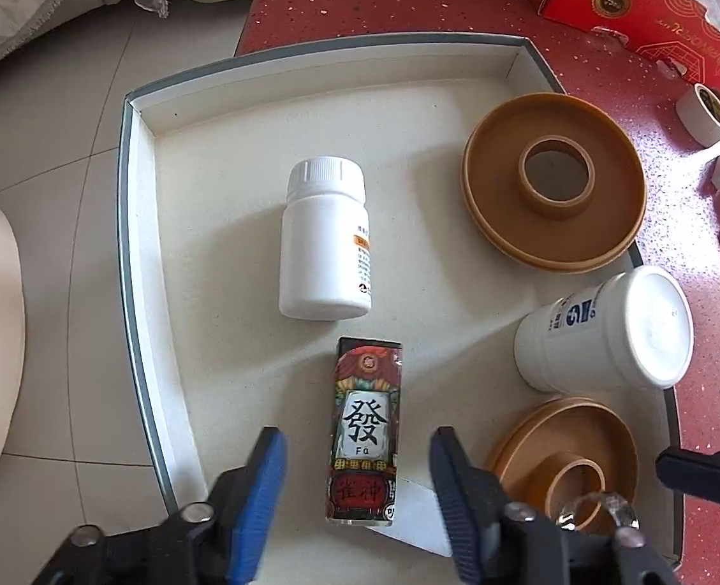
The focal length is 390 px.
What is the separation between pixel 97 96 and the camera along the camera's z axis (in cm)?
83.4

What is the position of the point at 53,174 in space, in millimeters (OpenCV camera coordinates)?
(-808, -346, 776)

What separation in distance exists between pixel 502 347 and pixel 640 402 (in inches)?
3.15

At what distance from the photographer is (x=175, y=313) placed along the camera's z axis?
0.157m

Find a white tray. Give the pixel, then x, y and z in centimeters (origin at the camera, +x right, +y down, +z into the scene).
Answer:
(137, 262), at (-8.7, -1.4, 13.7)

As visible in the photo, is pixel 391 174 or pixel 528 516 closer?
pixel 528 516

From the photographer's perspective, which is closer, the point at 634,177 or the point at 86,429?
the point at 634,177

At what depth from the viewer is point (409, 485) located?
0.445 ft

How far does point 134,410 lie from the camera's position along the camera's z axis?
0.667 meters

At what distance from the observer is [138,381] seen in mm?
118

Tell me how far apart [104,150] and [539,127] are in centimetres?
100.8

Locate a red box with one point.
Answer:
(622, 0)

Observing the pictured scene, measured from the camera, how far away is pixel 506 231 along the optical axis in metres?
0.156

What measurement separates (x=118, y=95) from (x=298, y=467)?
113.0cm

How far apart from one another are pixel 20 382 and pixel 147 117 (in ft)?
2.890

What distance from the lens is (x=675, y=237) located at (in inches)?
7.44

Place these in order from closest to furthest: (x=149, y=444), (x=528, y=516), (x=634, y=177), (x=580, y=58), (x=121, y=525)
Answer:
(x=528, y=516), (x=149, y=444), (x=634, y=177), (x=580, y=58), (x=121, y=525)

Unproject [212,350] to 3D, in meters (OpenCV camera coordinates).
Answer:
(-0.062, 0.023, 0.154)

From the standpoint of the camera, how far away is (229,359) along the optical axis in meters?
0.154
